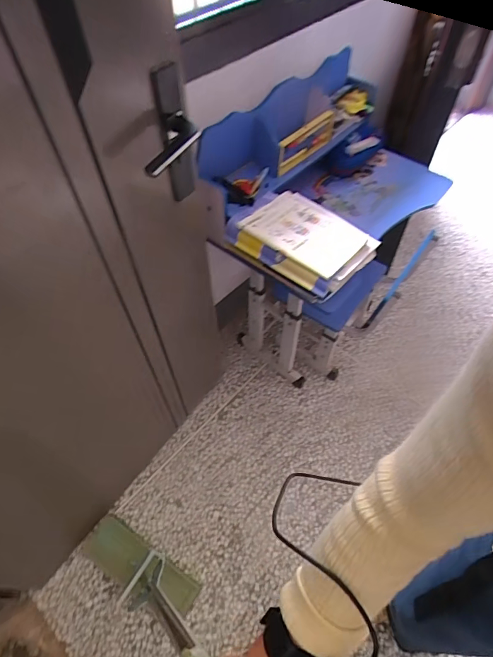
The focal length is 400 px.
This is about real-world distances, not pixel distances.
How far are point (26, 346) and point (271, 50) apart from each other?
3.423 feet

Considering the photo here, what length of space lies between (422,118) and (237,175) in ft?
1.619

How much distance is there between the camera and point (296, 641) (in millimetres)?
382

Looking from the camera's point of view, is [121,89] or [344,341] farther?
[344,341]

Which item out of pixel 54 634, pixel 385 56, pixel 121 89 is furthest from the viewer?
pixel 385 56

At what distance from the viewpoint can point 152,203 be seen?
998mm

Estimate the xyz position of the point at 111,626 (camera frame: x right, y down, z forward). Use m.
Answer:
(-0.369, 0.817, 1.085)

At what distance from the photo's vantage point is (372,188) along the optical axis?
1165 millimetres

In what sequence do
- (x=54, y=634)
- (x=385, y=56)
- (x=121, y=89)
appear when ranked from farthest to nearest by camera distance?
(x=385, y=56), (x=54, y=634), (x=121, y=89)

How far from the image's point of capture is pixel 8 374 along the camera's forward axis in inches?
47.56

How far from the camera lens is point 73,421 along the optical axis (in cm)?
132.5

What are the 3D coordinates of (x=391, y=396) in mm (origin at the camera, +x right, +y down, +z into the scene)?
(534, 251, 1455)

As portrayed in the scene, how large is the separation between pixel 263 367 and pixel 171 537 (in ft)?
2.151

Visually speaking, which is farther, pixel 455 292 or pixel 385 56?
pixel 455 292

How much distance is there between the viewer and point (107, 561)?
116.9 cm

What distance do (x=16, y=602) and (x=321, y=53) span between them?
187.8 cm

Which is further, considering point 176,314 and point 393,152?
point 176,314

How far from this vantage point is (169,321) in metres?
1.458

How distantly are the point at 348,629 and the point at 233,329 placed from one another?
1276 millimetres

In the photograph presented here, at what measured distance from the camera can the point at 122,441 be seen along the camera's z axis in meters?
1.389

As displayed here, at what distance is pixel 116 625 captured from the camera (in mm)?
1086

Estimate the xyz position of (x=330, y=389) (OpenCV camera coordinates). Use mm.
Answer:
(314, 228, 1473)

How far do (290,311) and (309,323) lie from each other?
34.2 cm
